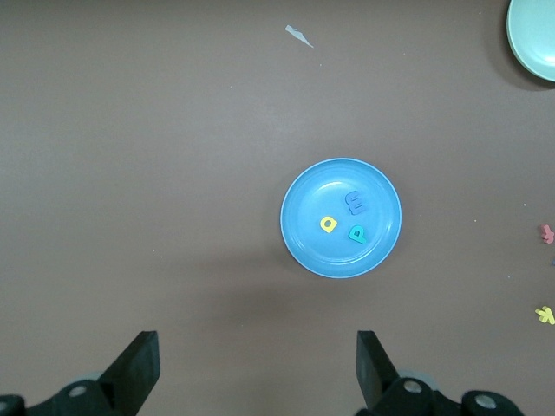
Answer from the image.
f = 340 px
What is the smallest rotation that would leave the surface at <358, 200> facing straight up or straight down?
1°
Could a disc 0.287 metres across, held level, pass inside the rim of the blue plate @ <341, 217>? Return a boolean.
False
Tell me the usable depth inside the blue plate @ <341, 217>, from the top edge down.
0.017 metres
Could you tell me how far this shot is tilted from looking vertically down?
5°
